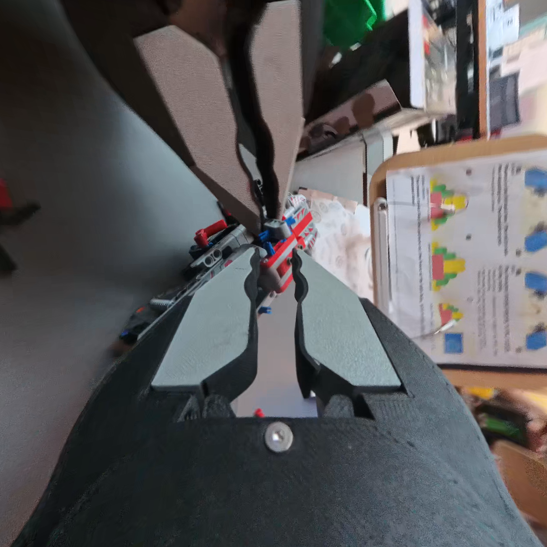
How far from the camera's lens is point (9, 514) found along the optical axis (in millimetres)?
130

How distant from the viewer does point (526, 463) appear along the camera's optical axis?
4.036ft

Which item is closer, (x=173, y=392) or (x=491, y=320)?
(x=173, y=392)

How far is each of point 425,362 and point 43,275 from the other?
19.4cm

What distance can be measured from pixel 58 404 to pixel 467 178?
0.471 meters

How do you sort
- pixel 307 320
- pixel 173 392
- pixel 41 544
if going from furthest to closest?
pixel 307 320 → pixel 173 392 → pixel 41 544

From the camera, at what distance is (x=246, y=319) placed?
0.276ft

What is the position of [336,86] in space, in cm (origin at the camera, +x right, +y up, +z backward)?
(8.2, 24.4, -31.0)

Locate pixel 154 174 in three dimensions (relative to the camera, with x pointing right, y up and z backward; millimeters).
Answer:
(-92, 77, -185)

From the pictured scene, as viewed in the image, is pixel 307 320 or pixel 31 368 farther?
pixel 31 368

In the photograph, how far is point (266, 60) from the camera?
9.7 cm

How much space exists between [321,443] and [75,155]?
201mm

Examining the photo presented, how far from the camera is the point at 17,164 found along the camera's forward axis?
133mm

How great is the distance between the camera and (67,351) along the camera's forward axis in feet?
0.485

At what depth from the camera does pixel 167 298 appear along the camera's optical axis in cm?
15.3

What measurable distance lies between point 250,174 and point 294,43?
0.179 ft

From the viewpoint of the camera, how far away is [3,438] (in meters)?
0.129

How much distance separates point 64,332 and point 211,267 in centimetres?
9.7

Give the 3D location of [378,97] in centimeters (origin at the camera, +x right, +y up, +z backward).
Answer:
(8.2, 13.8, -18.6)

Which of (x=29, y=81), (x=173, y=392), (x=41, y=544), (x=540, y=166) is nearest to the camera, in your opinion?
(x=41, y=544)

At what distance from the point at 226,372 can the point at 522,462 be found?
2032mm

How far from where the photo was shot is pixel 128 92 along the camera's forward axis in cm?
8.1

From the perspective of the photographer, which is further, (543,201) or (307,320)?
(543,201)
